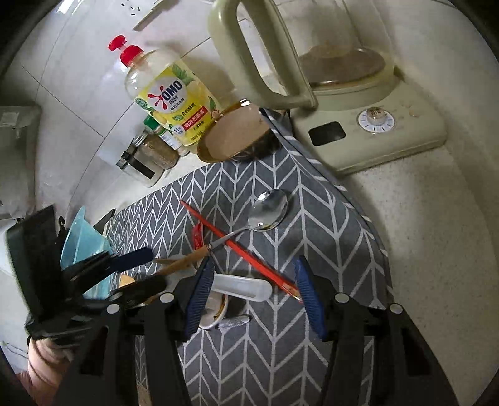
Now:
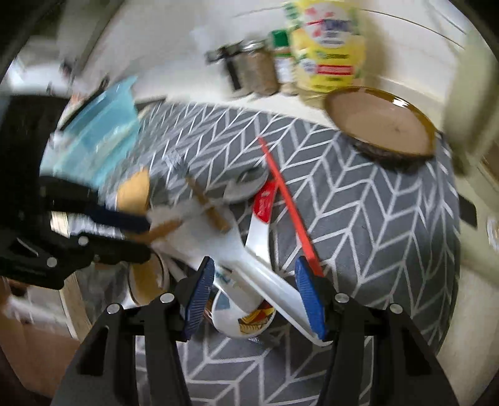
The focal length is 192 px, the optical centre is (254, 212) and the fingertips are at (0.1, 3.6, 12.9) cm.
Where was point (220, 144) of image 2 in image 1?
[162, 221]
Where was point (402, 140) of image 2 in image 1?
[265, 126]
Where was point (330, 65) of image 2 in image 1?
[189, 119]
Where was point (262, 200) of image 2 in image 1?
[196, 239]
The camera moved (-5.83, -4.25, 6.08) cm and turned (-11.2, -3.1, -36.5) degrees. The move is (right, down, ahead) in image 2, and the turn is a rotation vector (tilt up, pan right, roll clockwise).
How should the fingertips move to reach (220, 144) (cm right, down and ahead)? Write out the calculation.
Match in image 1: (162, 221)
Lens distortion: too large to triangulate
Depth ≈ 22.7 cm
Right of the camera ≈ -4.2 cm
Down from the camera ≈ -8.5 cm
Offset = (right, down, depth) - fingertips = (-4.2, -8.5, 22.7) - (0.1, 3.6, 12.9) = (-4.3, -12.1, 9.8) cm
If I closed now, would that point be between the fingertips? no
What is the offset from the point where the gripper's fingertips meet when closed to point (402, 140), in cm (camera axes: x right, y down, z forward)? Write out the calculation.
Match in image 1: (265, 126)
Lens distortion: too large to triangulate
Depth ≈ 15.7 cm
Right of the camera ≈ 16.7 cm
Down from the camera ≈ -8.2 cm
Offset = (right, down, depth) - fingertips = (16.7, -8.2, 15.7) - (0.1, 3.6, 12.9) = (16.6, -11.8, 2.8) cm
If I closed now, would that point be between the fingertips? no
